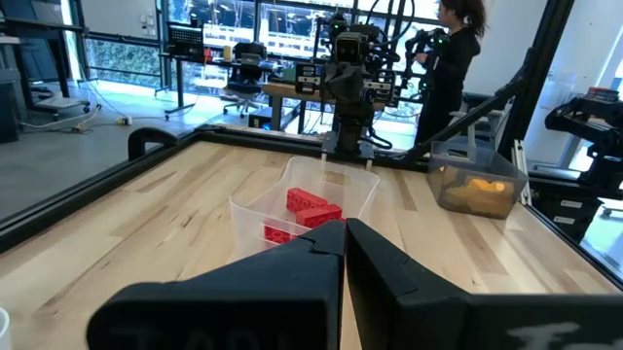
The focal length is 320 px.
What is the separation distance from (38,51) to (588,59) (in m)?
6.101

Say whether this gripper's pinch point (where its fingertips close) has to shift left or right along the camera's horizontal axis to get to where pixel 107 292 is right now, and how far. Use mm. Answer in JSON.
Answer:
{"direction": "left", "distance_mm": 209}

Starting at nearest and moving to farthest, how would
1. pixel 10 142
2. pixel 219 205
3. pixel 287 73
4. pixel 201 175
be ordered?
pixel 219 205, pixel 201 175, pixel 287 73, pixel 10 142

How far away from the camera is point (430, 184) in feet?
2.187

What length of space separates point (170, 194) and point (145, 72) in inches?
187.70

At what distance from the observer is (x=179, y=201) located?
481mm

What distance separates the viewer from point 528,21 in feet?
12.876

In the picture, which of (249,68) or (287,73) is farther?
(249,68)

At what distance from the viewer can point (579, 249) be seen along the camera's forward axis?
49.3cm

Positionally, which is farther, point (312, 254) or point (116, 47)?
point (116, 47)

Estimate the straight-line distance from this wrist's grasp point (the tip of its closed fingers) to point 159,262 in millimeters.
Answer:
311

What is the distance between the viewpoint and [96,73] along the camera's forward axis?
14.696ft

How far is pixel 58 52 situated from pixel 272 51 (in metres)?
2.398

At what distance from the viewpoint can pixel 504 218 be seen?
0.563 meters

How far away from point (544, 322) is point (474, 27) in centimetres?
232.2

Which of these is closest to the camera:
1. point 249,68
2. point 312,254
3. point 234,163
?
point 312,254

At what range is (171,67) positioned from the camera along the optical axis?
4.427 m

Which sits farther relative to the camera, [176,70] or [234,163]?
[176,70]

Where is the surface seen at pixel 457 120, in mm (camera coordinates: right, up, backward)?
(324, 132, -716)

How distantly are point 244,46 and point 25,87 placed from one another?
2.303 metres

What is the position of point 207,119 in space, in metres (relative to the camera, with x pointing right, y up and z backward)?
(-1.356, 0.748, -3.987)

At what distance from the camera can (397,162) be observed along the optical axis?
75.1cm

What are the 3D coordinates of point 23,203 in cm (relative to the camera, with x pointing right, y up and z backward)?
(-176.2, -15.5, -188.9)

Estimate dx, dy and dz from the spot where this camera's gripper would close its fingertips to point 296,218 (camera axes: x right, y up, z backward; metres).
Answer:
(-0.035, -0.036, -0.324)

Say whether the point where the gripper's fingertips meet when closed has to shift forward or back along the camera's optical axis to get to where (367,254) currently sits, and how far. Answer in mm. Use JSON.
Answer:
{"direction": "back", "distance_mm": 33}

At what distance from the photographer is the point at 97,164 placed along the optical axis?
2501 millimetres

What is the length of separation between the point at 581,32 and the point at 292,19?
11.010ft
